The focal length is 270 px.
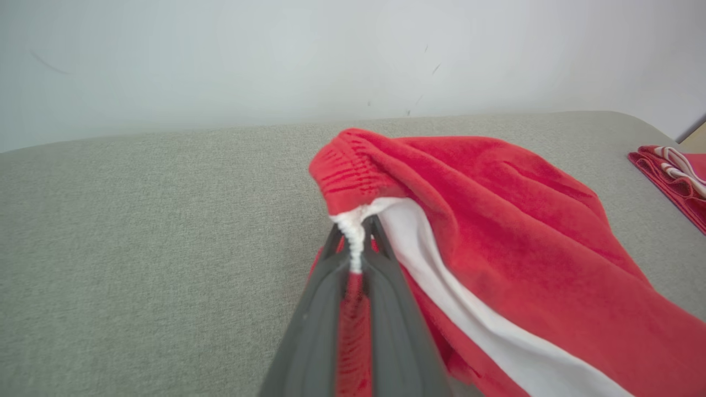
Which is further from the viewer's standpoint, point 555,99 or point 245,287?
point 555,99

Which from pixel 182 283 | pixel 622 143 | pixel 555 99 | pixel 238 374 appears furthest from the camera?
pixel 555 99

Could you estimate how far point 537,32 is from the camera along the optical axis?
484 mm

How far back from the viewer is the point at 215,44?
1.198 feet

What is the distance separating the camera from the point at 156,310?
0.162 metres

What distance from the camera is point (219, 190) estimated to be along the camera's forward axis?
0.231 meters

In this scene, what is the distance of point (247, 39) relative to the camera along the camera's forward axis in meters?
0.371

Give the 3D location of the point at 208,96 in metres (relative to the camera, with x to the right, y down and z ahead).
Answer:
(-0.218, -0.145, 0.416)

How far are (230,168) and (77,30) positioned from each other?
286mm

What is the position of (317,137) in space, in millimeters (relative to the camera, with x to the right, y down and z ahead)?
(-36, -59, 305)

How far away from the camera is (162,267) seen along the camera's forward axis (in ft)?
0.591

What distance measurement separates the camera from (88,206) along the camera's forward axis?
212 millimetres

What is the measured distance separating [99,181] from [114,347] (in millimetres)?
156

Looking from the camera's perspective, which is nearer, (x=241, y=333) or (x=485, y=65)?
(x=241, y=333)

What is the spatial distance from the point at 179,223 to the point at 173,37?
0.928 ft

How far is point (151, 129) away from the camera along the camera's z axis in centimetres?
42.8

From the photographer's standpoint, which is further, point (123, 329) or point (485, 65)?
point (485, 65)

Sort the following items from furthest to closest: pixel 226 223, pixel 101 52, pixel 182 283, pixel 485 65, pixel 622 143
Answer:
pixel 485 65 > pixel 622 143 > pixel 101 52 > pixel 226 223 > pixel 182 283

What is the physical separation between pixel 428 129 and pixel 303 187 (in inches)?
7.54

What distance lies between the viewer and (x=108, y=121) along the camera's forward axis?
40.0 cm

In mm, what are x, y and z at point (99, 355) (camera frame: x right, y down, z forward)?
(-141, 94, 145)

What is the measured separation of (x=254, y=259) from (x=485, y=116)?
0.374m

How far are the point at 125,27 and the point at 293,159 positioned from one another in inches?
11.22
